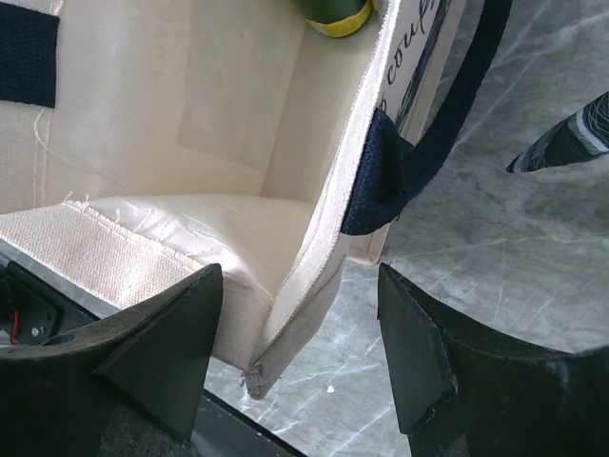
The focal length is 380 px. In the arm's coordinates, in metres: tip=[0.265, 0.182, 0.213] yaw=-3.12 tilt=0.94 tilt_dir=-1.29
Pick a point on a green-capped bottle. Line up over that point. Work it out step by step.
Green-capped bottle: pixel (337, 18)
Going straight down, the gripper lands at: (381, 250)
Offset right in the picture ≈ -0.030 m
Offset up in the picture ≈ 0.196 m
Picture right, in the arm's axes = (cos(yaw), sin(yaw)) = (cos(-3.12), sin(-3.12)) = (-1.000, -0.022)
Picture up, in the arm's axes = (-sin(yaw), cos(yaw)) = (0.022, -1.000)
Move = offset right * picture right + offset up * picture up = -0.030 * (-1.000, -0.022) + 0.196 * (0.022, -1.000) = (0.034, -0.195) m
Target = tip + move = (0.265, 0.182) + (0.034, -0.195) = (0.299, -0.013) m
Length of the move = sqrt(0.034^2 + (-0.195)^2) = 0.198 m
Lined up before moving (within 0.02 m)? 0.198 >= 0.02, so no
